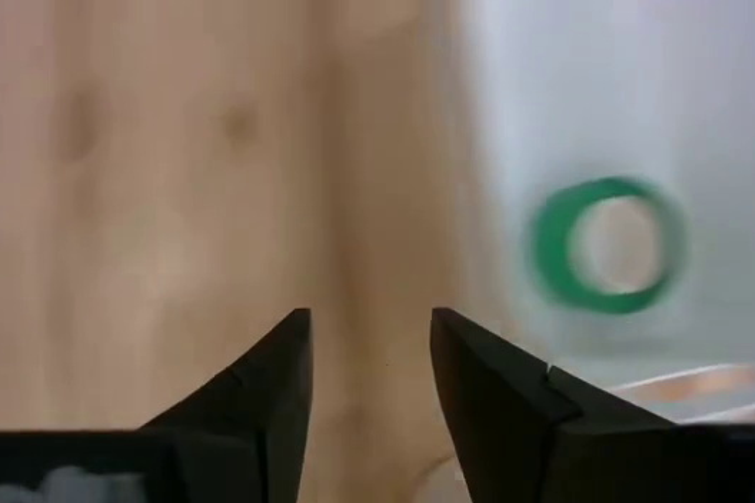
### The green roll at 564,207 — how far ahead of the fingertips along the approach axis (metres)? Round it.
The green roll at 564,207 is 0.13 metres ahead.

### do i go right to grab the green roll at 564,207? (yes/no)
yes

